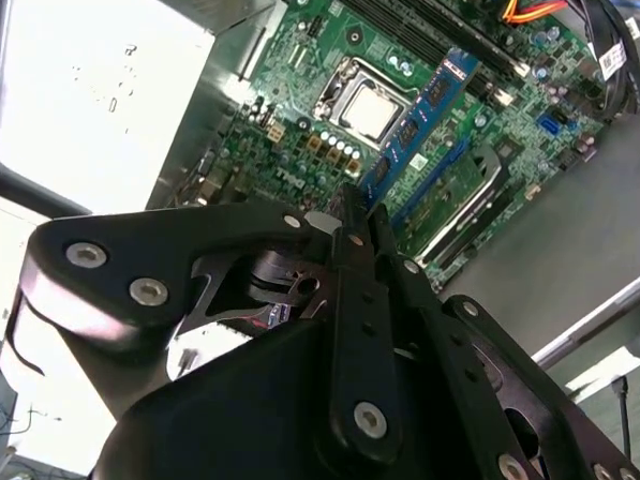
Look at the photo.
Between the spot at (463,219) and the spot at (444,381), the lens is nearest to the spot at (444,381).
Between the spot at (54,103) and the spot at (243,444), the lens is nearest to the spot at (243,444).
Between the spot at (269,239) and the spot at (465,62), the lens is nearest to the spot at (269,239).
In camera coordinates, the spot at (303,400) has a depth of 7.2 cm.
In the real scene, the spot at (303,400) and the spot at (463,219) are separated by 24.7 cm, point to point.
